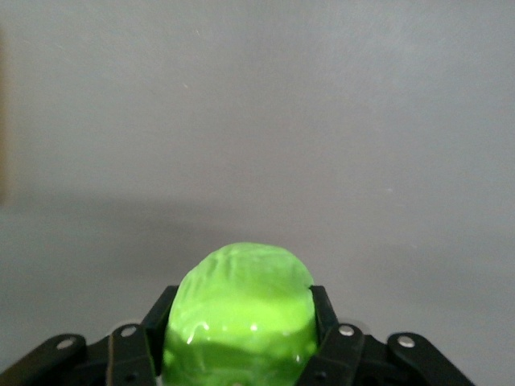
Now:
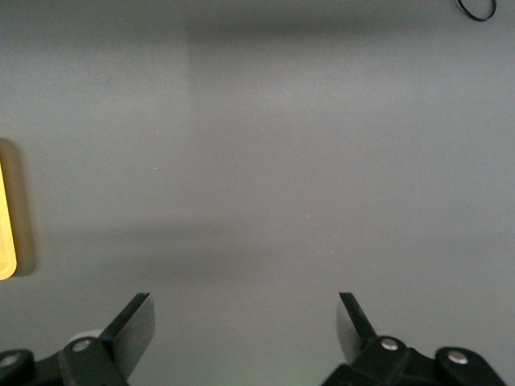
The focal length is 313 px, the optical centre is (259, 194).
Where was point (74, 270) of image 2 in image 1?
[57, 213]
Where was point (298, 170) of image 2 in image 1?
[394, 119]
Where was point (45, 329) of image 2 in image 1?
[10, 285]
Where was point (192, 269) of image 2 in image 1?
[217, 238]
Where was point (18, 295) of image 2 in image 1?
out of view
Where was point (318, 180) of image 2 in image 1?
[418, 139]
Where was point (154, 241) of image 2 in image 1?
[172, 190]
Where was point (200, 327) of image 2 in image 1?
hidden
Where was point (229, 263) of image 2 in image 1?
[270, 237]
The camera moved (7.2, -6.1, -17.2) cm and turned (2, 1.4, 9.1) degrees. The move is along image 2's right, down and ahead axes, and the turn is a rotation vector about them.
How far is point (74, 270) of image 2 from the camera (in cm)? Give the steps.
Match in image 1: (57, 213)
Lens distortion: small
With the camera's turn undone = (57, 213) rotated by (-2, -1.4, -9.1) degrees = (52, 257)
Shift in x = 52 - 74 = -22 px
Pixels from centre = 52 - 259 = -207 px
Depth = (focal length * move right - pixels from centre * move ahead) / shift = (313 * 7.2 - (-207) * (-17.2)) / (-22) = (2253.6 - 3560.4) / (-22) = -1306.8 / (-22) = 59.4 cm
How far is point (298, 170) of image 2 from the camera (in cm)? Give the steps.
Match in image 1: (394, 119)
Lens distortion: small
With the camera's turn undone = (394, 119) rotated by (-2, -1.4, -9.1) degrees = (372, 112)
Shift in x = 372 - 298 = 74 px
Pixels from centre = 372 - 259 = 113 px
Depth = (focal length * move right - pixels from centre * move ahead) / shift = (313 * 7.2 - 113 * (-17.2)) / 74 = (2253.6 - (-1943.6)) / 74 = 4197.2 / 74 = 56.7 cm
